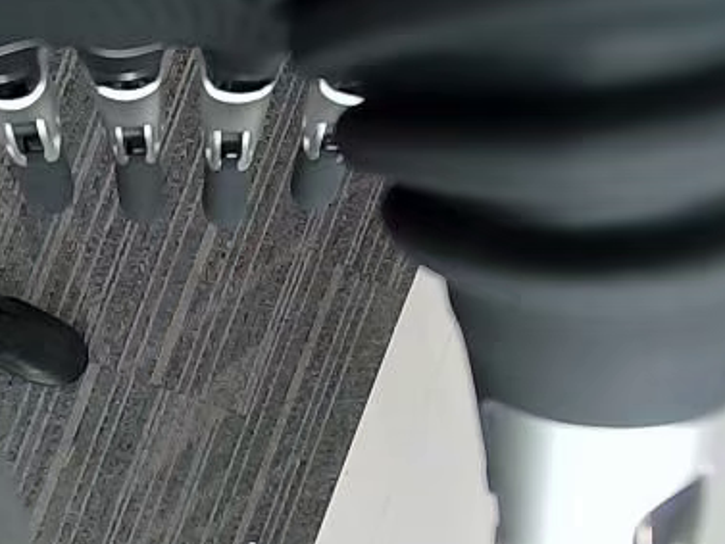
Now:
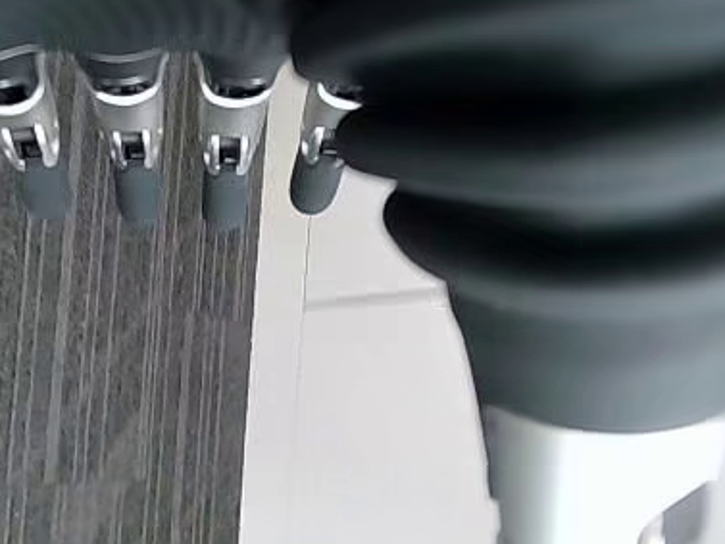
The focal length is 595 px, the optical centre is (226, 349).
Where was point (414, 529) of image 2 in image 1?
out of view
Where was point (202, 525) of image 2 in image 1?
[291, 485]
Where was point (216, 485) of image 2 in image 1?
[317, 450]
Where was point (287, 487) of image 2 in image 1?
[390, 474]
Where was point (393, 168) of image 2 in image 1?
on the gripper
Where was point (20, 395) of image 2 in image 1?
[152, 290]
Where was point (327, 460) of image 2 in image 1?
[442, 454]
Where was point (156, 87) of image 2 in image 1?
on the gripper
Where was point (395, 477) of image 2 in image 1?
hidden
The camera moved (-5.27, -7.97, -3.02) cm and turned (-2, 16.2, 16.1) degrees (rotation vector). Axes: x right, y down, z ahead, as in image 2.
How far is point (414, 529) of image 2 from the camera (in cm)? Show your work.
Same point in image 1: out of view, so can't triangulate
Estimated depth ≈ 55.9 cm
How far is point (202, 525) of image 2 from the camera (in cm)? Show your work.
Same point in image 1: (291, 485)
Lens distortion: small
With the camera's turn undone = (291, 485) rotated by (2, -16.2, -16.1) degrees = (156, 464)
Disparity in y = 464 − 525 = -61 px
Pixels from centre = 464 − 349 = 115 px
Depth = (focal length × move down − pixels from centre × move ahead) ÷ disparity = (595 × (-7.97) − 115 × (-3.02)) ÷ (-61) = (-4742.15 − (-347.3)) ÷ (-61) = -4394.85 ÷ (-61) = 72.0 cm
